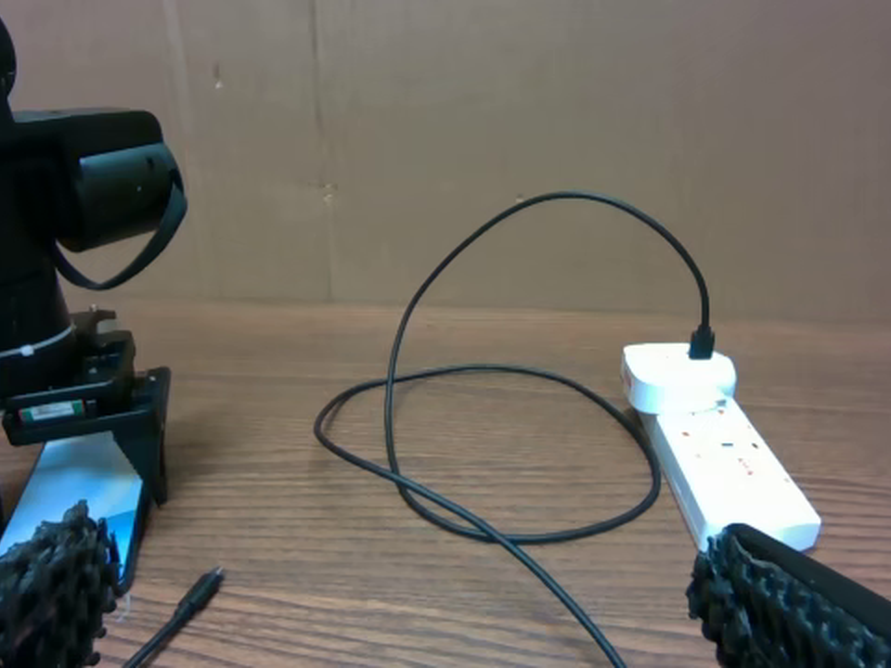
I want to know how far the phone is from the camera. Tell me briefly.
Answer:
Maybe 35.5 centimeters.
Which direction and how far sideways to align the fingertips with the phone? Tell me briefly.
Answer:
Looks like 20.3 centimeters to the left.
